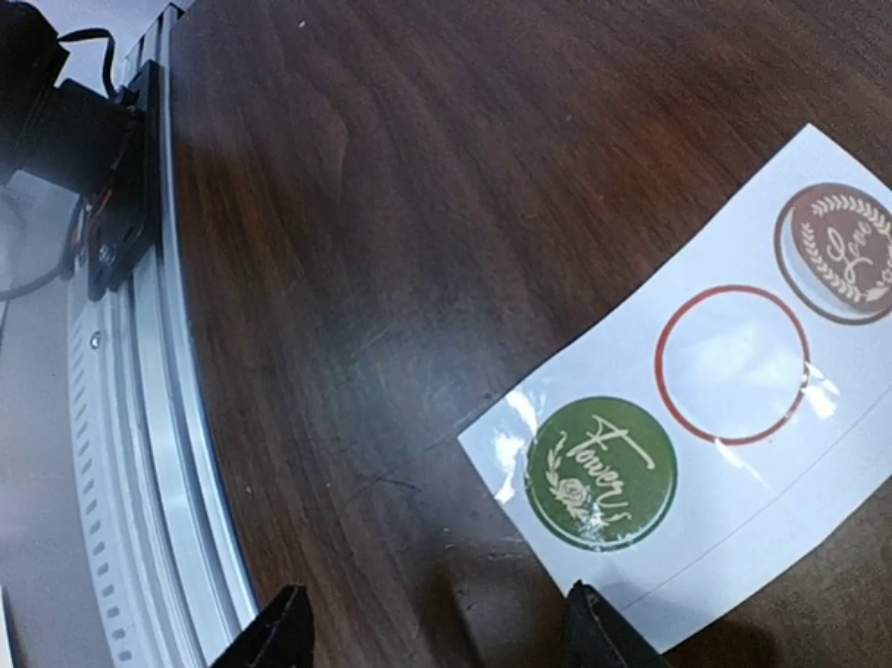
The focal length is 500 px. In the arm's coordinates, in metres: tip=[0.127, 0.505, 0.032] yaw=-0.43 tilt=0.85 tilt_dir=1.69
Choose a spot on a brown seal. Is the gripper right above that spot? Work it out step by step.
Brown seal: at (841, 228)
Going straight down, the gripper lands at: (477, 599)
Gap right in the image ≈ 0.094 m
Gap up in the image ≈ 0.074 m
Image right, in the arm's axes = (cos(yaw), sin(yaw)) = (cos(-0.43), sin(-0.43)) = (0.909, -0.417)
Image up, in the arm's axes = (-sin(yaw), cos(yaw)) = (0.417, 0.909)
Move = gap right × image right + gap up × image up = 0.094 × (0.909, -0.417) + 0.074 × (0.417, 0.909) = (0.116, 0.028) m
New position = tip + move = (0.127, 0.505) + (0.116, 0.028) = (0.243, 0.533) m
Distance to move = √(0.116² + 0.028²) = 0.119 m
Lined up (within 0.02 m)? 0.119 ≥ 0.02, so no
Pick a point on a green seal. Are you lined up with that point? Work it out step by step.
Green seal: at (600, 461)
Going straight down, the gripper lands at: (477, 599)
Gap right in the image ≈ 0.031 m
Gap up in the image ≈ 0.032 m
Image right, in the arm's axes = (cos(yaw), sin(yaw)) = (cos(-0.43), sin(-0.43)) = (0.909, -0.417)
Image up, in the arm's axes = (-sin(yaw), cos(yaw)) = (0.417, 0.909)
Move = gap right × image right + gap up × image up = 0.031 × (0.909, -0.417) + 0.032 × (0.417, 0.909) = (0.042, 0.016) m
New position = tip + move = (0.127, 0.505) + (0.042, 0.016) = (0.169, 0.521) m
Distance to move = √(0.042² + 0.016²) = 0.045 m
Lined up (within 0.02 m)? 0.045 ≥ 0.02, so no
